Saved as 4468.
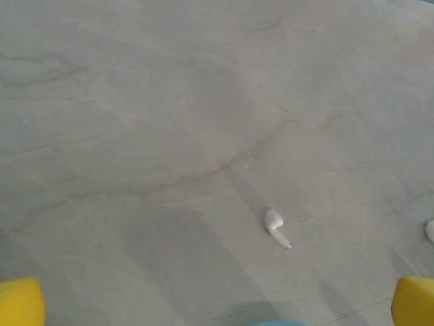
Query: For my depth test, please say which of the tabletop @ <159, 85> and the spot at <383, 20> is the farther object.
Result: the spot at <383, 20>
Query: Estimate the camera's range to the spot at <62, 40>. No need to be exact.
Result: approximately 30 centimetres
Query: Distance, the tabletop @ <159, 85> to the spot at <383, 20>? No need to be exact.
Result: approximately 36 centimetres
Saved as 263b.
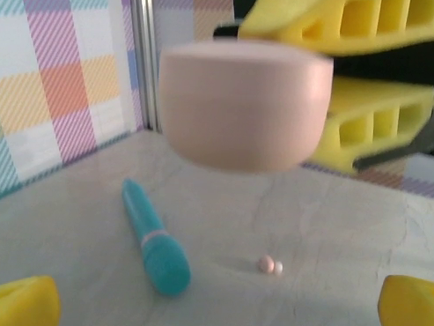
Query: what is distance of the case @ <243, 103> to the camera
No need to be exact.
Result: approximately 7 centimetres
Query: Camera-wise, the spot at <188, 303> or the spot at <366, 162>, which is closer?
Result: the spot at <366, 162>
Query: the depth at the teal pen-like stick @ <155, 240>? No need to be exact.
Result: approximately 38 centimetres
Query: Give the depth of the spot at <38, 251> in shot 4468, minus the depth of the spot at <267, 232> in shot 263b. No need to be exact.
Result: -24 centimetres
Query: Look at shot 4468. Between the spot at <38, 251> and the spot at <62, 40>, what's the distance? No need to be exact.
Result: approximately 18 centimetres
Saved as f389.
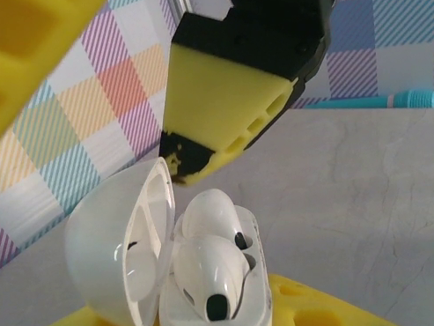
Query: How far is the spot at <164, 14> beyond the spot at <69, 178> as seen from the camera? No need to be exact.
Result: approximately 15 centimetres
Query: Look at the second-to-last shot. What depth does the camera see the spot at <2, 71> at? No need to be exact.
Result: approximately 53 centimetres
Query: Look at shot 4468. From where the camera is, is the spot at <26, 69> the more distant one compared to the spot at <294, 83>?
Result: no
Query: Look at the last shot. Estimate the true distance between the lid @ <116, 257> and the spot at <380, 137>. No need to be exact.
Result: approximately 51 centimetres
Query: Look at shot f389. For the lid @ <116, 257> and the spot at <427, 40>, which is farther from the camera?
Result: the spot at <427, 40>
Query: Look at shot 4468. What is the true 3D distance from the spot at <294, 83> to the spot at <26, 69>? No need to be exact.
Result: approximately 25 centimetres
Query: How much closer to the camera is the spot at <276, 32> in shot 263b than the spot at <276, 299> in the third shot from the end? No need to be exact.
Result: 16 centimetres
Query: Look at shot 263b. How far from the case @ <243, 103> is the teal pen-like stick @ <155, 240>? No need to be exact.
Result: approximately 33 centimetres
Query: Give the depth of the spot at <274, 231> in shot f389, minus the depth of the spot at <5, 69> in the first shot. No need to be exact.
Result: 11 centimetres
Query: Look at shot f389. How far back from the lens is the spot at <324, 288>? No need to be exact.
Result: approximately 31 centimetres
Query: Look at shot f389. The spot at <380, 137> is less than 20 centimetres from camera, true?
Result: no
